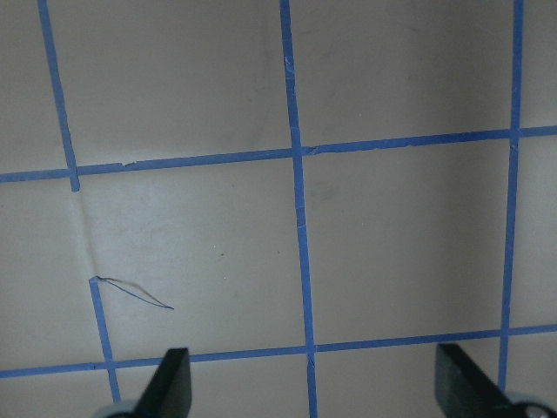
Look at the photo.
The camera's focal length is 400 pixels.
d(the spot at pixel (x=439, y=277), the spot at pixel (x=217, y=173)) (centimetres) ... 29
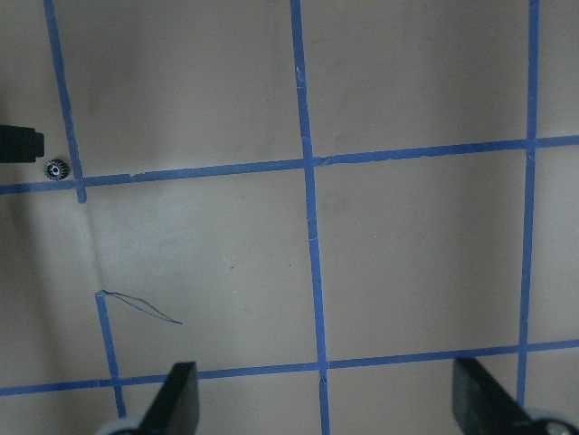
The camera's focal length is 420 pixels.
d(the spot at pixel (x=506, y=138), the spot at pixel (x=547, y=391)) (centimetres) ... 32
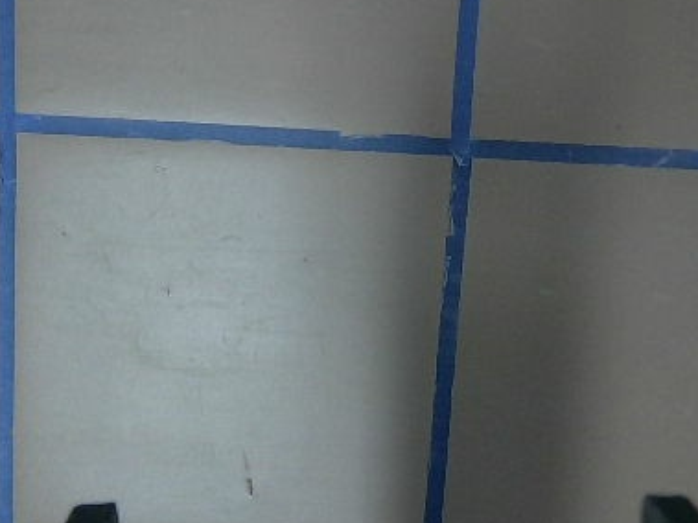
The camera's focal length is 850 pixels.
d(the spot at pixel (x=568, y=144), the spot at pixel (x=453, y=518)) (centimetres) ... 21
